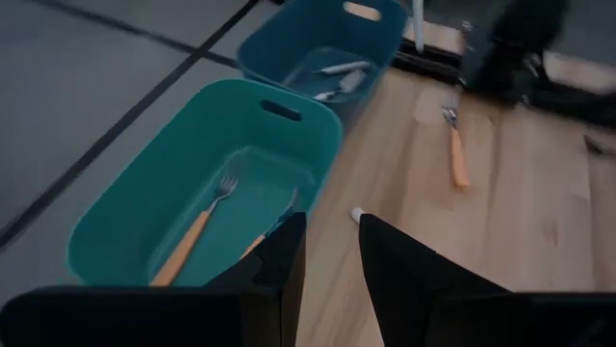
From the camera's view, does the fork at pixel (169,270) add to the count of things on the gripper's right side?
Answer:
no
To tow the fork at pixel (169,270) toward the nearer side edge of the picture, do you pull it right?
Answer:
no
